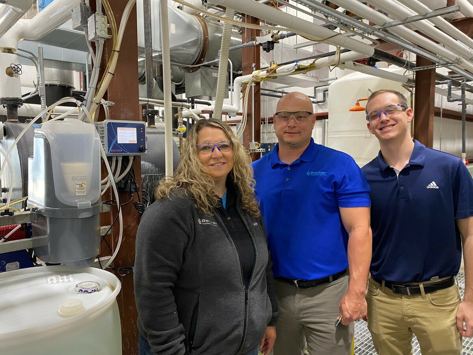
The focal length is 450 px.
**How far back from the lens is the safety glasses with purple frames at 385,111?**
Estimated at 1.66 meters.

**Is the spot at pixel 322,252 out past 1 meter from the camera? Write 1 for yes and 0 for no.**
1

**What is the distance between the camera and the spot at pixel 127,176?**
Roughly 1.68 meters from the viewpoint.

